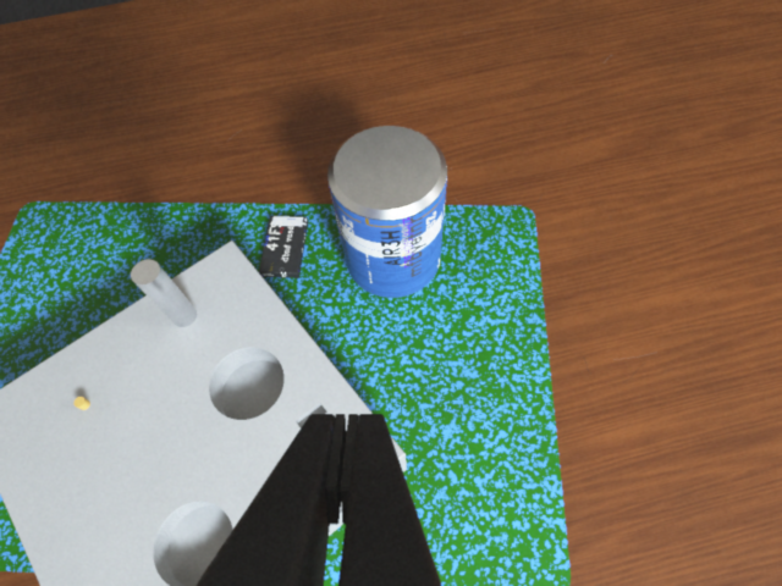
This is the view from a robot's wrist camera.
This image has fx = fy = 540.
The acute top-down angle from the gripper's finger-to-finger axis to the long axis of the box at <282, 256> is 86°.
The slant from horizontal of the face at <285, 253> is 0°.
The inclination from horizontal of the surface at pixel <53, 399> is 0°.
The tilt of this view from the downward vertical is 27°.
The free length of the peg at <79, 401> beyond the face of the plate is 0.007 m.
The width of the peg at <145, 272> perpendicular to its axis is 0.016 m.
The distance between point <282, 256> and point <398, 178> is 0.139 m.
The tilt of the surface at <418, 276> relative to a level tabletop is 90°.
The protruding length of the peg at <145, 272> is 0.058 m.
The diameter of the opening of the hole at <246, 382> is 0.046 m.
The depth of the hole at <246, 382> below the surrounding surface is 0.024 m.
